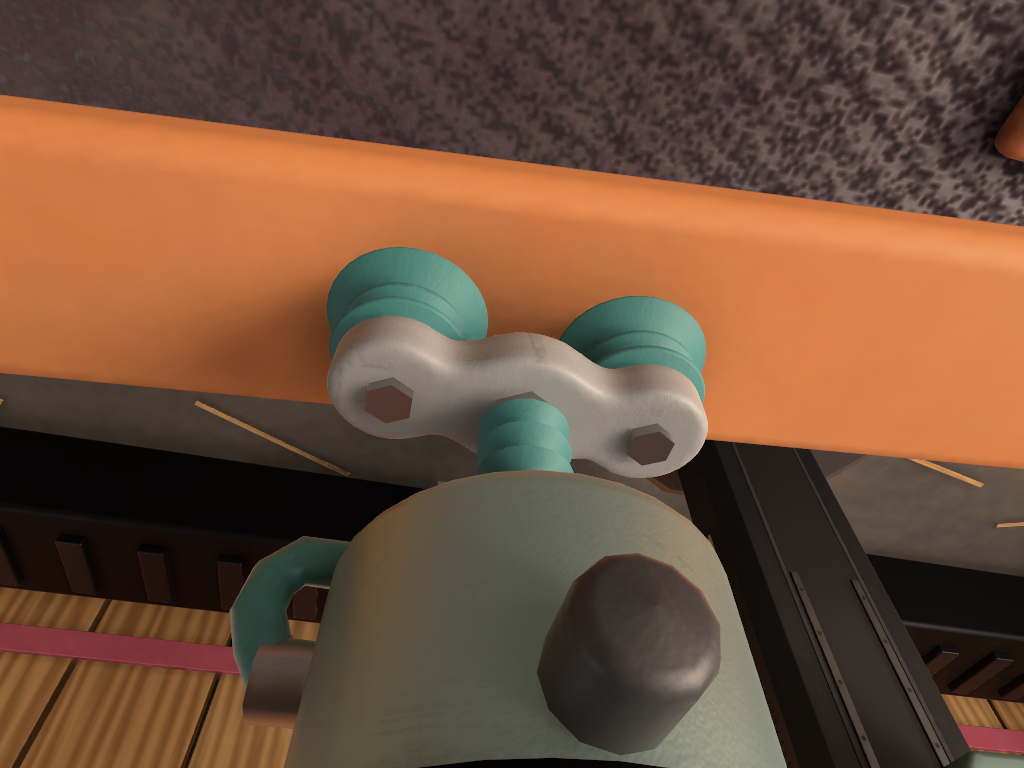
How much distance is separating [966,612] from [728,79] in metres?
1.80

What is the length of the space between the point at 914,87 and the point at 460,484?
0.30 m

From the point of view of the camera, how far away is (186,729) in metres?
1.32

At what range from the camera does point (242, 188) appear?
0.370 feet

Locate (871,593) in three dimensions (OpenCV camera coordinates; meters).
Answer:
(0.478, 0.279, 0.839)

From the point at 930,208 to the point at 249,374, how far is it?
0.32 metres

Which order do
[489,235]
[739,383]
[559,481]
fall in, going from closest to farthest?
[559,481] < [489,235] < [739,383]

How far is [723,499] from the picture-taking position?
0.93 metres

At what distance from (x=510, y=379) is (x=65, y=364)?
0.10 m

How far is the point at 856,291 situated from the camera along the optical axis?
0.13 m

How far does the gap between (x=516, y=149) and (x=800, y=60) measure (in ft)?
0.41

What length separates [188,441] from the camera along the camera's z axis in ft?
4.81

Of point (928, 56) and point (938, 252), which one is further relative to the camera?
point (928, 56)

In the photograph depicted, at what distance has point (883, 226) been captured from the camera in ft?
0.40

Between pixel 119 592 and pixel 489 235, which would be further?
pixel 119 592

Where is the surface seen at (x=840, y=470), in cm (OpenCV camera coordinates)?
(61.2, 16.1, 117.5)

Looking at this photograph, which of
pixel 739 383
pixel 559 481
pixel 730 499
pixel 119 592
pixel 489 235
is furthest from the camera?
pixel 119 592

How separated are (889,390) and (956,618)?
1.82 metres

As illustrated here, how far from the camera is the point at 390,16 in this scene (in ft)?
0.83

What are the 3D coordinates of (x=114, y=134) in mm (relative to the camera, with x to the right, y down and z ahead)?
(-69, -43, 109)

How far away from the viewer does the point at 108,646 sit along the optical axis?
1.40m

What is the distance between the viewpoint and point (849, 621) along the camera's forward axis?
31.24 inches

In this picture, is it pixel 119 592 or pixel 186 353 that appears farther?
pixel 119 592
